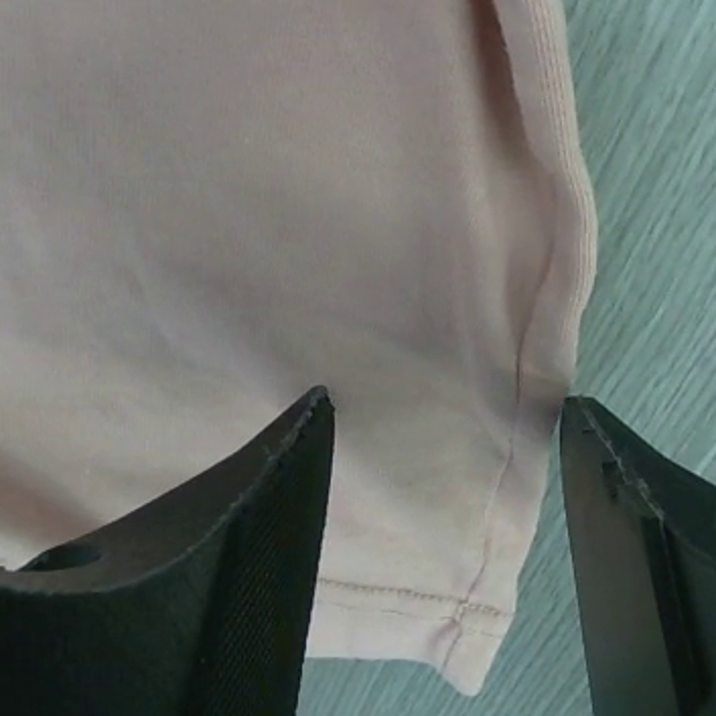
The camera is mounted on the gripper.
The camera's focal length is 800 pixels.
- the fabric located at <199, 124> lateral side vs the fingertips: left
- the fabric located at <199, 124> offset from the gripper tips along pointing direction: 2.1cm
